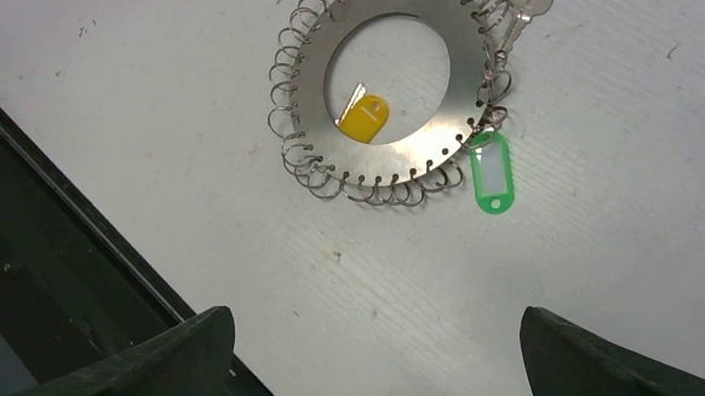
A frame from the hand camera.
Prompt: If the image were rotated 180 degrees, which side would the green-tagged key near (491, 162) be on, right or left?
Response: left

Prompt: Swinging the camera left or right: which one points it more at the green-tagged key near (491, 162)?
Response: right

